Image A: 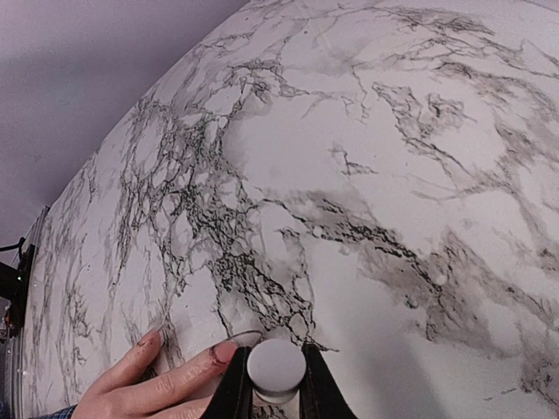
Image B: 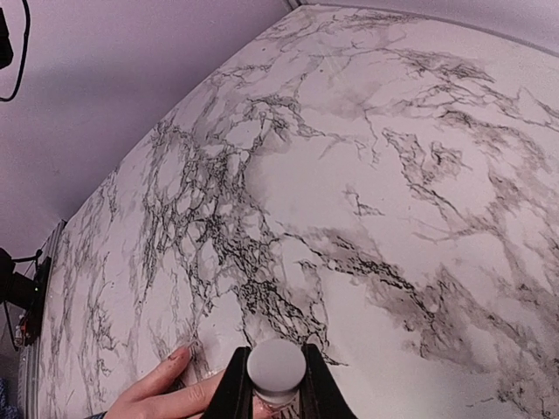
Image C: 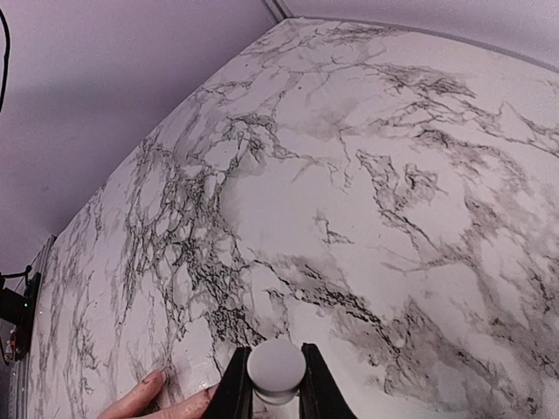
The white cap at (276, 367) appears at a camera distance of 7.5 centimeters.
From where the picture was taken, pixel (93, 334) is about 26.8 centimeters away.
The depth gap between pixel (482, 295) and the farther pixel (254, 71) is 29.2 centimeters.
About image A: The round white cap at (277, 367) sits 7.4 centimeters from the camera.
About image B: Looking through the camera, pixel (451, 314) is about 12.2 centimeters away.
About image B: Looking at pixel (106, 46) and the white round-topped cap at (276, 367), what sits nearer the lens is the white round-topped cap at (276, 367).
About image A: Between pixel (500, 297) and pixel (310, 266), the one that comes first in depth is pixel (500, 297).
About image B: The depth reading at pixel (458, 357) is 11.0 centimeters.
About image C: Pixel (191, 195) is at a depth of 30.1 centimeters.
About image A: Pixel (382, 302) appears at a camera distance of 11.7 centimeters.
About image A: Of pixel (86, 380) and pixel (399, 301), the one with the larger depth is pixel (86, 380).
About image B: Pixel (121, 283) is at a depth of 29.6 centimeters.
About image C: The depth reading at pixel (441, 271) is 13.3 centimeters.
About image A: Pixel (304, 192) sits 17.0 centimeters from the camera.
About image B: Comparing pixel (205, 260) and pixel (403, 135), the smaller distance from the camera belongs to pixel (403, 135).
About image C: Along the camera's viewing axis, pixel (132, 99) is 52.2 centimeters out.
